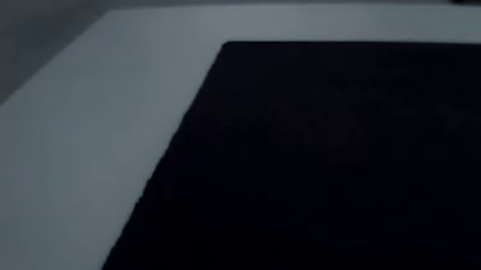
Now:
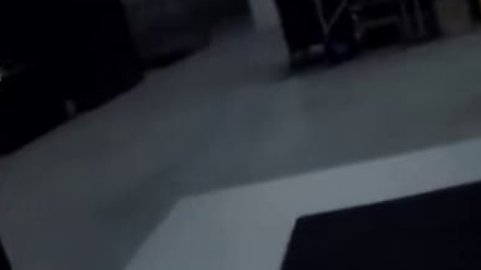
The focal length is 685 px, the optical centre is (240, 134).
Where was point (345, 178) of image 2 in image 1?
[279, 15]
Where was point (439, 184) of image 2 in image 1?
[375, 37]
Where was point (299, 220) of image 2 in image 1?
[225, 44]
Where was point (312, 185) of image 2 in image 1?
[244, 16]
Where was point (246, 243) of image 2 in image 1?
[167, 60]
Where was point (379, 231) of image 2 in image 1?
[307, 68]
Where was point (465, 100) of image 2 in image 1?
out of view
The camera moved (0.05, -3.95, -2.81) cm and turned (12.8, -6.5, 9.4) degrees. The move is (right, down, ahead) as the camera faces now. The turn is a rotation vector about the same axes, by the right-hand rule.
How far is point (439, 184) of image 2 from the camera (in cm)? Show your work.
Match in image 1: (375, 37)
Lens distortion: too large to triangulate
Estimated depth ≈ 95.5 cm
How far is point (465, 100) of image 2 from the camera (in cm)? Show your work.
Match in image 1: out of view, so can't triangulate
Estimated depth ≈ 462.1 cm
